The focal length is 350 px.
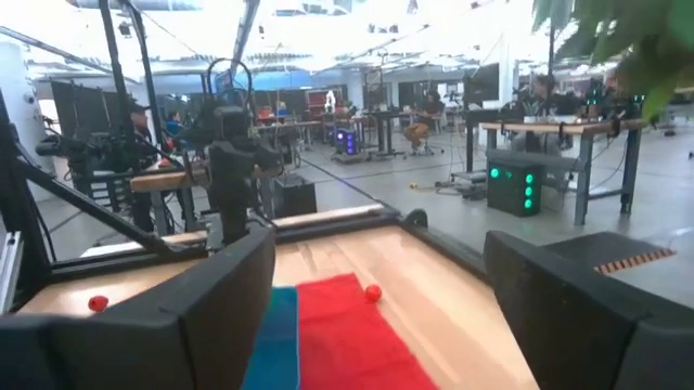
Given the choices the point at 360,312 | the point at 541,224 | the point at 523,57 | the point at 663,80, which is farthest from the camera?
the point at 523,57

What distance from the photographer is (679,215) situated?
122.64 inches

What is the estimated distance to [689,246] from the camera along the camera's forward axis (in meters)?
2.559

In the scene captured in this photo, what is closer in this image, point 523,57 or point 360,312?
point 360,312

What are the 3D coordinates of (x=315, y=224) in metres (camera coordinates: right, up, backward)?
(-0.071, -0.071, -0.835)

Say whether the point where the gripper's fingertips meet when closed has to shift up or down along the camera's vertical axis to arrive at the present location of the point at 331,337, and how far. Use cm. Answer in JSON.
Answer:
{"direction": "down", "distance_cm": 16.2}

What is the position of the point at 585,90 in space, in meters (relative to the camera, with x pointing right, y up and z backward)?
(2.231, 0.969, -3.246)

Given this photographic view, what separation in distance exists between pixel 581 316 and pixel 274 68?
5.267 m

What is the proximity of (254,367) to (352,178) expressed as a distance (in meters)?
4.452

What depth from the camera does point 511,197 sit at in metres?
3.562

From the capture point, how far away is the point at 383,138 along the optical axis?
5.273m

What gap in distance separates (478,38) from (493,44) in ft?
1.370

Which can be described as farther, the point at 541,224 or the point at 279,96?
the point at 279,96

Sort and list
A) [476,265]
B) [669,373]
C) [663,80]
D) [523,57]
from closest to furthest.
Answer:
[669,373]
[663,80]
[476,265]
[523,57]

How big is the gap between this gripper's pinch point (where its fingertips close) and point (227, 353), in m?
0.051

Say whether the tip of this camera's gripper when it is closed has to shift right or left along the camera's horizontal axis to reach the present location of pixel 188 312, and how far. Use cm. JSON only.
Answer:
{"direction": "left", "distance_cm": 3.9}

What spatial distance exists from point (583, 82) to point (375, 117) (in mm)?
2583

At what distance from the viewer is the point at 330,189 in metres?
4.439

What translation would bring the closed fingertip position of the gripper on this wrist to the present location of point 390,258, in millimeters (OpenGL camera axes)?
(76, -102, -558)

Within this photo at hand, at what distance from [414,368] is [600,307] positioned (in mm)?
359

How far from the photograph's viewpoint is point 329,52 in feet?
16.308

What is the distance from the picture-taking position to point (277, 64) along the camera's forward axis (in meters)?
4.906

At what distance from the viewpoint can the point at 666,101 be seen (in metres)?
0.209

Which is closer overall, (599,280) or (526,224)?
(599,280)

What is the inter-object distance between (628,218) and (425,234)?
11.080ft

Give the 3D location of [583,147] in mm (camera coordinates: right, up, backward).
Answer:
(2057, 403, -3010)

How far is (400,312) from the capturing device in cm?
48.7
